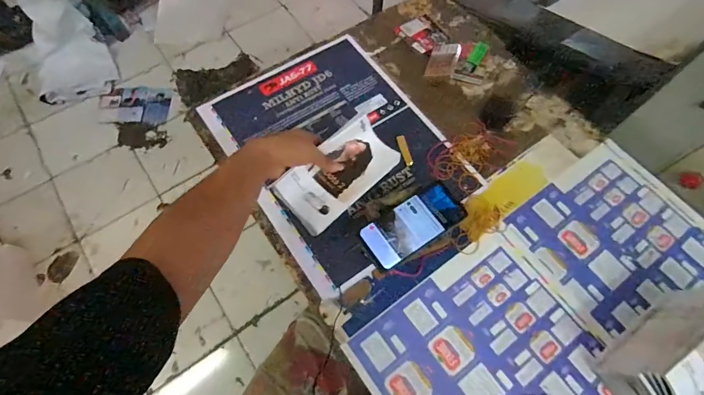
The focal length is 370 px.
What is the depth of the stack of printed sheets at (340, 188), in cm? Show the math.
Edge pixels: (291, 212), (378, 137)
Real size across the line of sight ≈ 17.6 cm
Apparent size = √((378 − 291)² + (212 − 137)²) = 115 px
Distance from the camera = focal length × real size ÷ apparent size = 370 × 17.6 ÷ 115 = 56.6 cm
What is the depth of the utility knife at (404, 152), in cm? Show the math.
Edge pixels: (399, 135), (411, 166)
Real size across the line of sight ≈ 5.8 cm
Apparent size = √((411 − 399)² + (166 − 135)²) = 33 px
Distance from the camera = focal length × real size ÷ apparent size = 370 × 5.8 ÷ 33 = 65.0 cm
